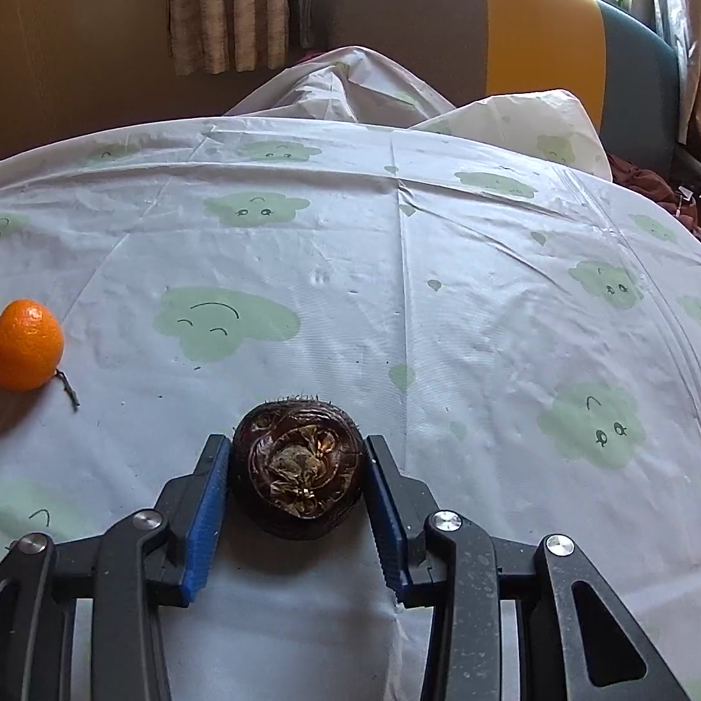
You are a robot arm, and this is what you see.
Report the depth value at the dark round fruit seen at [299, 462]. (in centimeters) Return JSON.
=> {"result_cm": 10}
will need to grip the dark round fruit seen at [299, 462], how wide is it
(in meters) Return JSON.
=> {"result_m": 0.04}
